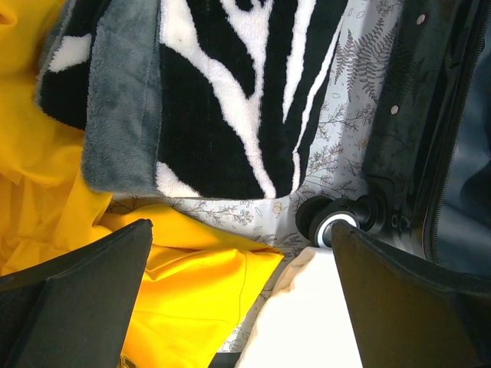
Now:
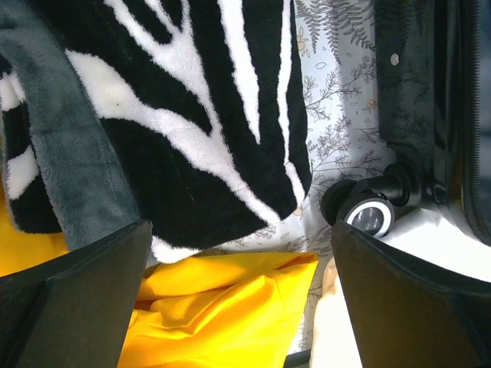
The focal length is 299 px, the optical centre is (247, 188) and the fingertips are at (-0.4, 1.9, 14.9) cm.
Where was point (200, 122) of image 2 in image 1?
[245, 84]
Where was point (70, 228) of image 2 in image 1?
[95, 120]
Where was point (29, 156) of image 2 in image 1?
[85, 42]
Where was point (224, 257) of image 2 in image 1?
[201, 224]
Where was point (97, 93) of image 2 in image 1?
[169, 22]
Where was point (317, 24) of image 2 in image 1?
[343, 63]
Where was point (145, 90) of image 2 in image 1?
[208, 41]
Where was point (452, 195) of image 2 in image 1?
[415, 225]
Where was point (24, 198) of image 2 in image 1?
[62, 76]
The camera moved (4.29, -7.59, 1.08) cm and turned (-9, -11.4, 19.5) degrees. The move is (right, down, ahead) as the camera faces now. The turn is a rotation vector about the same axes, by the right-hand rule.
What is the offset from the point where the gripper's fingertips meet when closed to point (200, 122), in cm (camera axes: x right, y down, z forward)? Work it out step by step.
Match in image 1: (245, 84)
Lens distortion: small
With the camera's turn undone = (245, 84) rotated by (9, 11.4, -19.5) degrees = (260, 25)
Disparity in y = 25 - 122 = -97 px
Pixels from centre = 25 - 188 = -163 px
Depth = (focal length * move down - pixels from centre * move ahead) / disparity = (299 * (-7.59) - (-163) * 1.08) / (-97) = (-2269.41 - (-176.04)) / (-97) = -2093.37 / (-97) = 21.6 cm
Right of the camera = (x - centre x) * depth / focal length = (200 - 247) * 21.6 / 299 = -3.4 cm
Down from the camera = (y - centre y) * depth / focal length = (122 - 188) * 21.6 / 299 = -4.8 cm
Offset = (right, down, depth) - fingertips = (-3.4, -4.8, 21.6) - (-0.4, 1.9, 14.9) = (-3.0, -6.7, 6.7) cm
Between the fingers? no
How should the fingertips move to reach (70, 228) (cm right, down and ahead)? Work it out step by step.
Match in image 1: (95, 120)
Lens distortion: small
With the camera's turn undone = (95, 120) rotated by (9, 11.4, -19.5) degrees = (139, 121)
Disparity in y = 121 - 228 = -107 px
Pixels from centre = 121 - 188 = -67 px
Depth = (focal length * move down - pixels from centre * move ahead) / disparity = (299 * (-7.59) - (-67) * 1.08) / (-107) = (-2269.41 - (-72.36)) / (-107) = -2197.05 / (-107) = 20.5 cm
Right of the camera ≈ -12.3 cm
Down from the camera ≈ 2.8 cm
Offset = (right, down, depth) - fingertips = (-12.3, 2.8, 20.5) - (-0.4, 1.9, 14.9) = (-11.9, 0.9, 5.6) cm
Between the fingers? no
